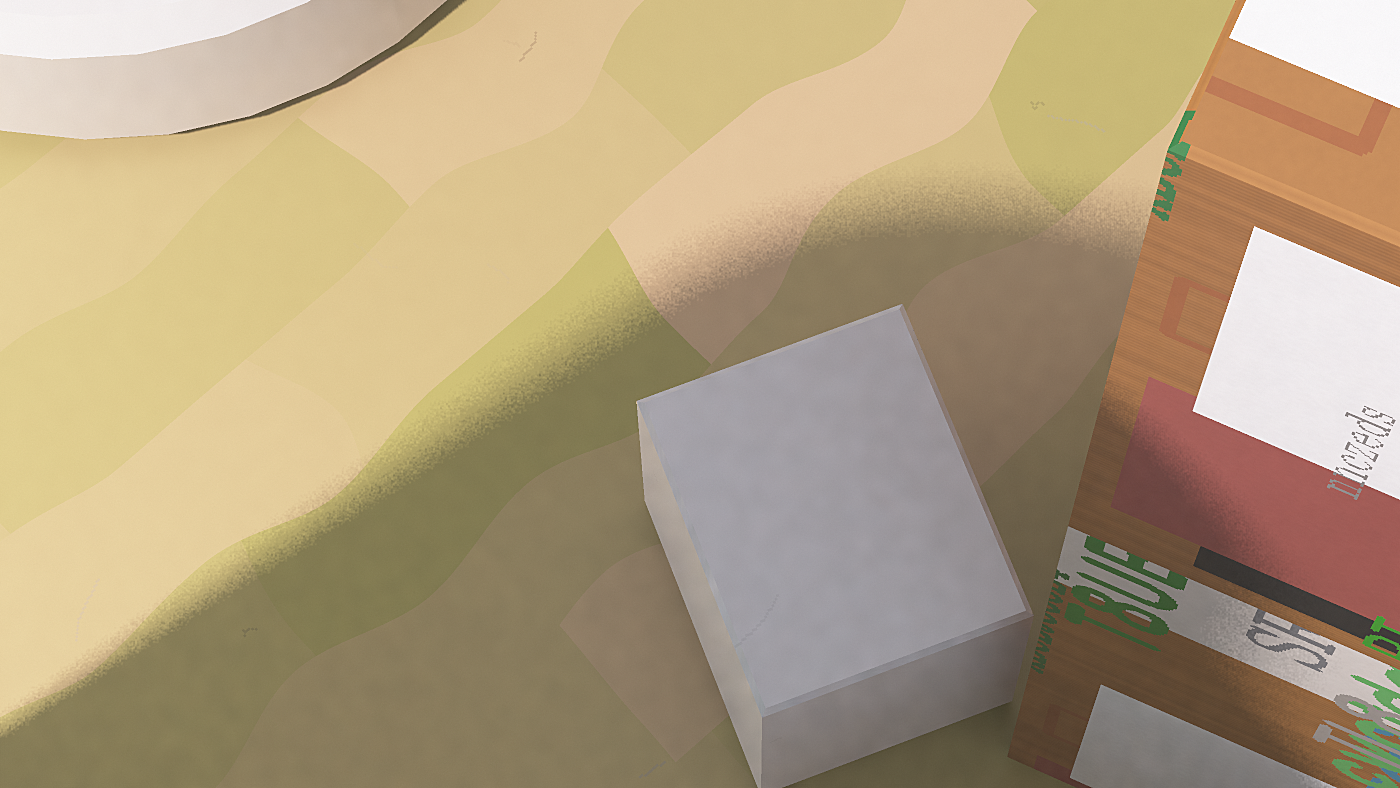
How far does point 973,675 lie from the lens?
1.629 feet

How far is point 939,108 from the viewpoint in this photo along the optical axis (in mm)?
544

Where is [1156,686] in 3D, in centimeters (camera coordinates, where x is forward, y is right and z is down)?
(45.7, 5.0, 3.2)

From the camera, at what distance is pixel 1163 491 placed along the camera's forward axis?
395mm

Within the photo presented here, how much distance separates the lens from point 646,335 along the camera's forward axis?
0.535 m

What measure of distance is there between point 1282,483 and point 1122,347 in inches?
0.97

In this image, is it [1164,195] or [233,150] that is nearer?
[1164,195]

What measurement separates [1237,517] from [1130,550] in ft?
0.084

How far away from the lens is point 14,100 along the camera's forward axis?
0.529m

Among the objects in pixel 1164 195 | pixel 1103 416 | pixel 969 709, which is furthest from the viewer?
pixel 969 709

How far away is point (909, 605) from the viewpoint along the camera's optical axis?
18.85 inches

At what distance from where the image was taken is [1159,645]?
1.451ft

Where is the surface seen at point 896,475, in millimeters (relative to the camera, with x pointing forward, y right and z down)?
(484, 23, 10)

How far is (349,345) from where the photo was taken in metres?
0.535

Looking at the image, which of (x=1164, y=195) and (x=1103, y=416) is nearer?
(x=1164, y=195)

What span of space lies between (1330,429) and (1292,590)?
48 mm

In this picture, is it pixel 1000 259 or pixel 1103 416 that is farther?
pixel 1000 259

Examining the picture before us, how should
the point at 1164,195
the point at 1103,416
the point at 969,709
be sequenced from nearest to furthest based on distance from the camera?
the point at 1164,195 < the point at 1103,416 < the point at 969,709

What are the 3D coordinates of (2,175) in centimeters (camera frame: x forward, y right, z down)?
(54.2, -9.1, -2.9)

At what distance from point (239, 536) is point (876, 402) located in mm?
91

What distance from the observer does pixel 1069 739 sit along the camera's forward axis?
0.495 metres
